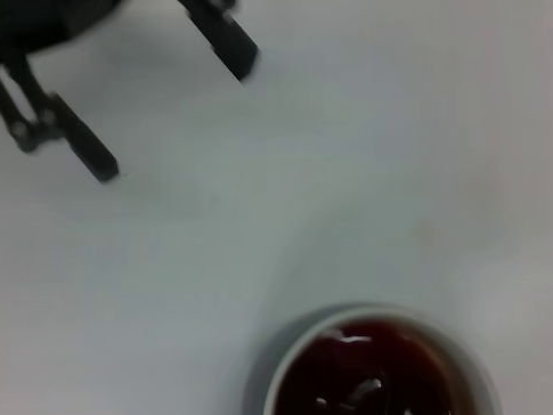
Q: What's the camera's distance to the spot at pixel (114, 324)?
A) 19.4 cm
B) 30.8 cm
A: B
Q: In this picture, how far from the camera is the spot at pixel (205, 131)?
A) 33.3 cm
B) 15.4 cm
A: A
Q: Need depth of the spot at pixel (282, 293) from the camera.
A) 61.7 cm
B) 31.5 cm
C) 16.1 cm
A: B
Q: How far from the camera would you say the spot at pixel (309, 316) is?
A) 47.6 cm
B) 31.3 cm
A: B
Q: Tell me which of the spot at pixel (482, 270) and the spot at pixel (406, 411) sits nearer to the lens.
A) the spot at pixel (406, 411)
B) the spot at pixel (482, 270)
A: A
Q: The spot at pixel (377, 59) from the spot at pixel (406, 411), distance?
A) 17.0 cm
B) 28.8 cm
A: A
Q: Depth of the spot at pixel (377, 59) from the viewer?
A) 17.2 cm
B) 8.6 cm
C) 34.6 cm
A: C
